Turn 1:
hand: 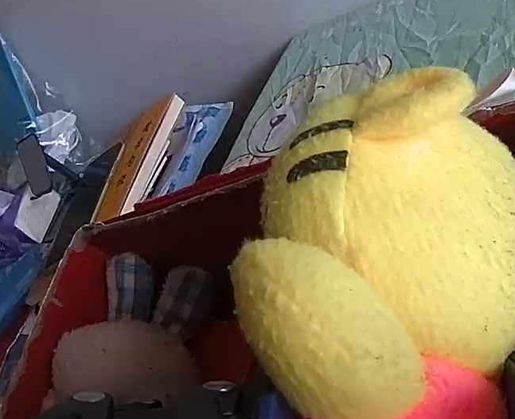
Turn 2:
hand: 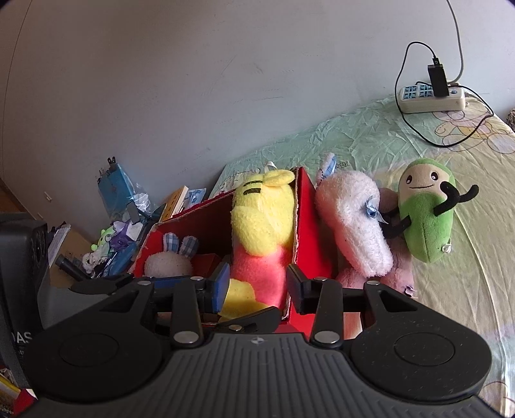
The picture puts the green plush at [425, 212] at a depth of 0.199 metres.
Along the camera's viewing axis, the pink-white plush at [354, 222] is 0.220 metres out.
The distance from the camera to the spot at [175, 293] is 0.082 metres.
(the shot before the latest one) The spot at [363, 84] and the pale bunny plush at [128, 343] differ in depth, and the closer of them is the pale bunny plush at [128, 343].
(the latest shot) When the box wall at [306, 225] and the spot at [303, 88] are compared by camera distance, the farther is the spot at [303, 88].
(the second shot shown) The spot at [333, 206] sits 0.235 metres from the camera.
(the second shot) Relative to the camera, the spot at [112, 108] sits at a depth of 0.706 metres.
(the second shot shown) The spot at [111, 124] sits 0.760 metres from the camera.
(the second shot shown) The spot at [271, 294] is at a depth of 0.174 metres.
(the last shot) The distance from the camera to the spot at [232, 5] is 0.439 metres.
